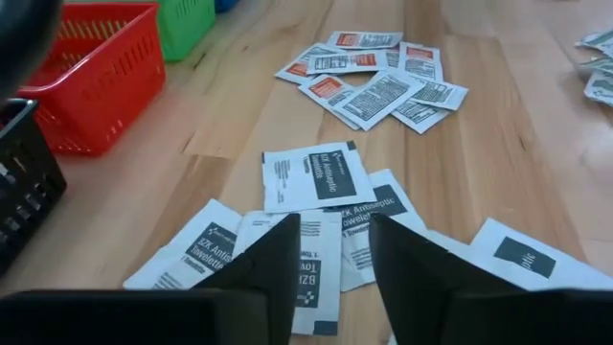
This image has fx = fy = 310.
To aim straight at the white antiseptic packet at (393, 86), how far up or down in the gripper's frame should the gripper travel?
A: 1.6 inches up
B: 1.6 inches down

A

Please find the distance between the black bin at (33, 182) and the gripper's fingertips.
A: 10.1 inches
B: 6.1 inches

B

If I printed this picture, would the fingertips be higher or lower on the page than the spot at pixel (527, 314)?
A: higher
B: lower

A

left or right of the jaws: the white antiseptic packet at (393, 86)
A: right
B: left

A

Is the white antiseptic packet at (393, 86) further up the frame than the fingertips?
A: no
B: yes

B

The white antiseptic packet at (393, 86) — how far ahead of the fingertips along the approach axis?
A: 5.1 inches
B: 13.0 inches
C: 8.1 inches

A

